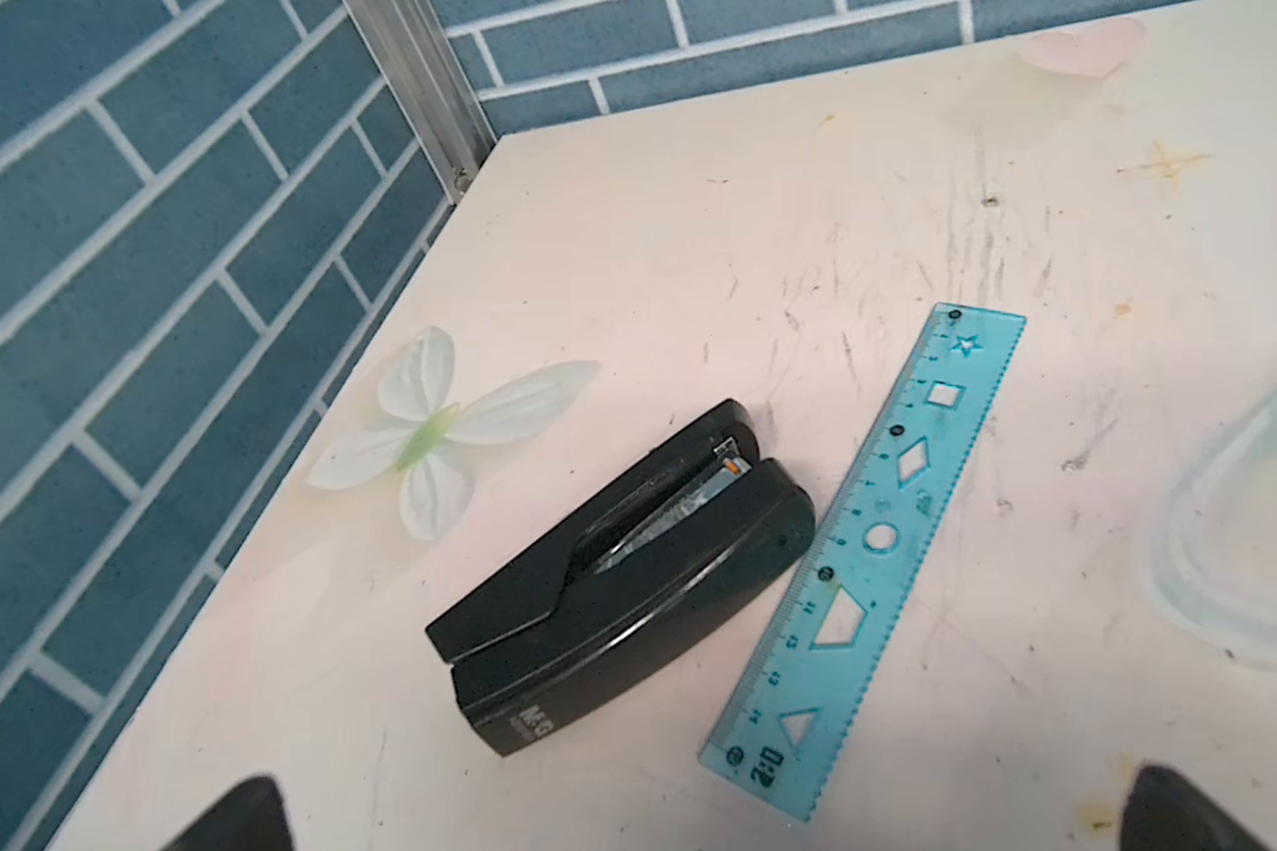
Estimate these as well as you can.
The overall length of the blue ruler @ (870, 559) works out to 0.154 meters.
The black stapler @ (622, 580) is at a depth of 0.216 meters.
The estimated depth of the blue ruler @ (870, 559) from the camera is 0.225 meters.
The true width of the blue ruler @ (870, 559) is 0.027 meters.
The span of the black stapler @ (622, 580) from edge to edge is 0.045 meters.
